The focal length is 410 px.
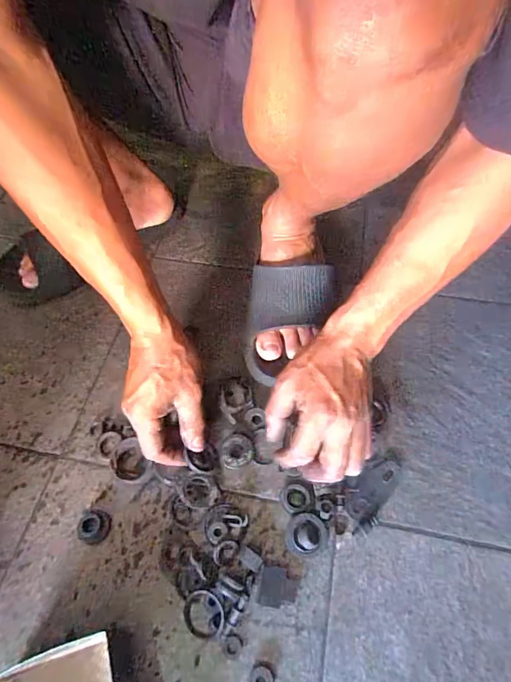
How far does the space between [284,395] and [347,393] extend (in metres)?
0.06

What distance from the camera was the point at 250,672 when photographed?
1.095 ft

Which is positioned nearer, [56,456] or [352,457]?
[352,457]

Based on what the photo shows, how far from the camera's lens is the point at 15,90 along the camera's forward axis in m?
0.29

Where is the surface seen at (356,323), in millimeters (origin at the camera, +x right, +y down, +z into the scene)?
(92, -16, 372)

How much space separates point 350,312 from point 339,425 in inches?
4.03

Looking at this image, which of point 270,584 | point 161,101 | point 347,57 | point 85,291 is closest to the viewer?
point 347,57

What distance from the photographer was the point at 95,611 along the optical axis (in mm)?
359

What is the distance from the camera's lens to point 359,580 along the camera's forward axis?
368 mm

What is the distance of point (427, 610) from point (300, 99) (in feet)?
1.34

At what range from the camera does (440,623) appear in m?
0.35

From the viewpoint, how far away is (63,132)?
1.036 feet

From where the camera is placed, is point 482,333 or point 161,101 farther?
point 482,333

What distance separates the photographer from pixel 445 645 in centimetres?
34.0

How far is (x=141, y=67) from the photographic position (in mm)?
415

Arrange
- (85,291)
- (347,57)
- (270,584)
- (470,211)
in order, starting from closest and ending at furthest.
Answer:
1. (347,57)
2. (470,211)
3. (270,584)
4. (85,291)

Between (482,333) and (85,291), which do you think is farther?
(85,291)

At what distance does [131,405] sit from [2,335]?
0.858 ft

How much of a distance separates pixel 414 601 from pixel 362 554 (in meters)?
0.05

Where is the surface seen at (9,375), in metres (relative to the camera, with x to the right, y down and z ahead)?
(-0.295, 0.041, 0.490)

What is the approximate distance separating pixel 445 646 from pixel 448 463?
156 mm

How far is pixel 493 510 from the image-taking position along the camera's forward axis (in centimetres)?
39.3

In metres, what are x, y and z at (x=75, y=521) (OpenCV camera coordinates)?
(-0.178, 0.178, 0.404)
